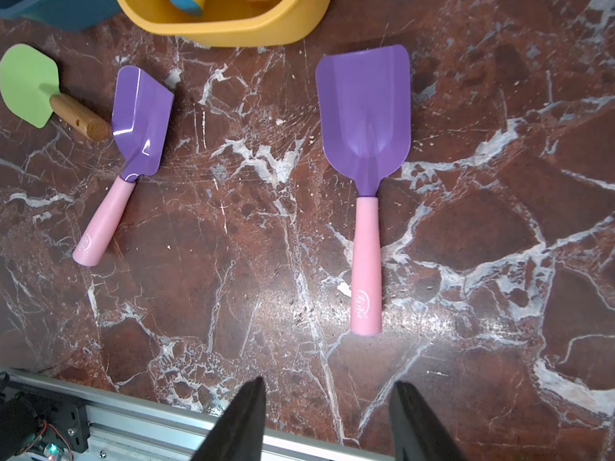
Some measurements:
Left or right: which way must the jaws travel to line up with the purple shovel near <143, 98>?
left
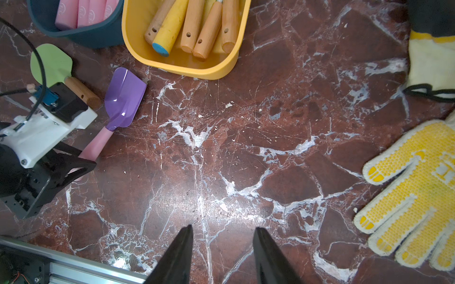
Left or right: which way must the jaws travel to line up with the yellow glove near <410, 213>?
right
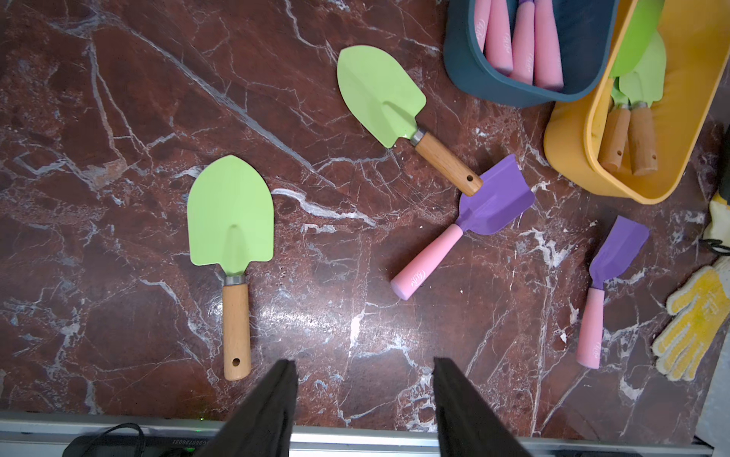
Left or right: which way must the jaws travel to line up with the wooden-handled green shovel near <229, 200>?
left
